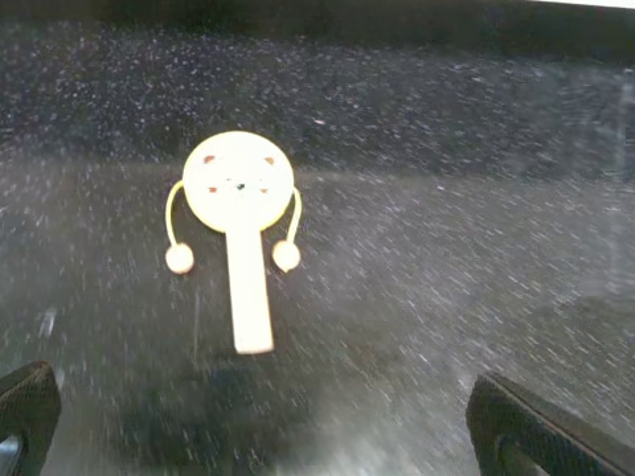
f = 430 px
Along the approach direction, how far is the wooden handle at (238, 229) past the fingertips? Reply in plain English.
Answer: Along the gripper's pointing direction, the wooden handle at (238, 229) lies ahead of the fingertips by 9 centimeters.
Where does the wooden handle at (238, 229) sit, left or right, with respect to the gripper? Reply in plain English.
Answer: Compared with the jaws, the wooden handle at (238, 229) is off to the left.
